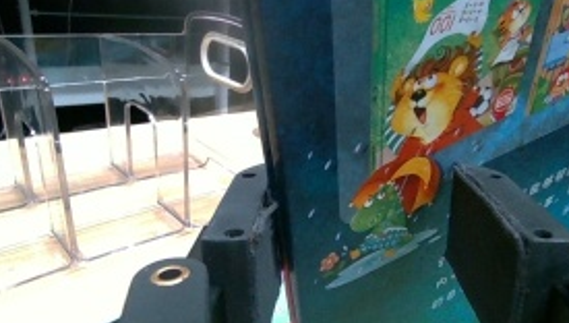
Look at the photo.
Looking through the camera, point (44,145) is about 288 mm away.
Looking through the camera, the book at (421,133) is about 87 mm away.
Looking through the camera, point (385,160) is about 85 mm away.
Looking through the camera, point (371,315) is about 112 mm away.
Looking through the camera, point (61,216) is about 294 mm away.
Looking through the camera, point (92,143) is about 492 mm away.
